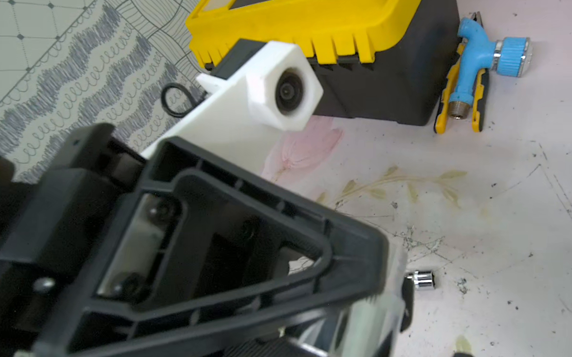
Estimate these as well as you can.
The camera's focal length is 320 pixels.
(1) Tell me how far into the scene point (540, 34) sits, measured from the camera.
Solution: 33.3 cm
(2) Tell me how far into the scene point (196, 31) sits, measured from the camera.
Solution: 47.7 cm
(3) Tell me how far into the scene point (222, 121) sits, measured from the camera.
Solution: 15.4 cm
